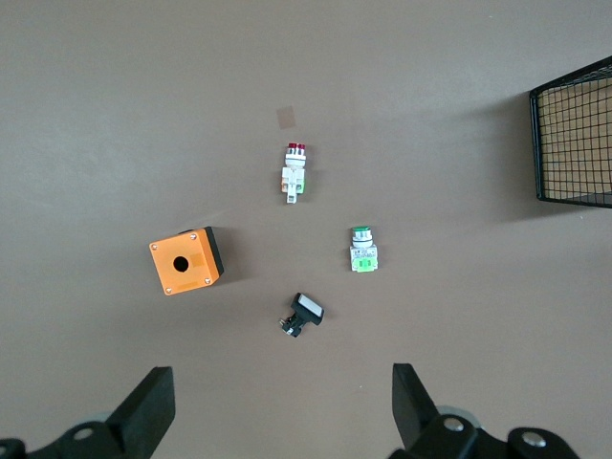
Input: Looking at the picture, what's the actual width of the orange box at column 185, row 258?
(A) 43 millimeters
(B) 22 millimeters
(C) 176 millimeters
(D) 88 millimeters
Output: D
